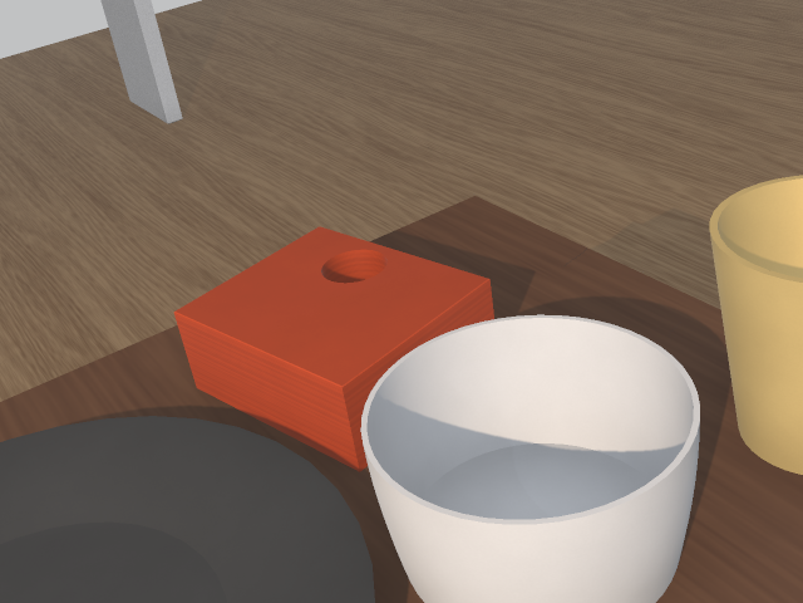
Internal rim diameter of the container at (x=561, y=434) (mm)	114
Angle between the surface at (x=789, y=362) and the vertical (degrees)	8
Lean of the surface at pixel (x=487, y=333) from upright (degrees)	1
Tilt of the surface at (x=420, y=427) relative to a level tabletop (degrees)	84
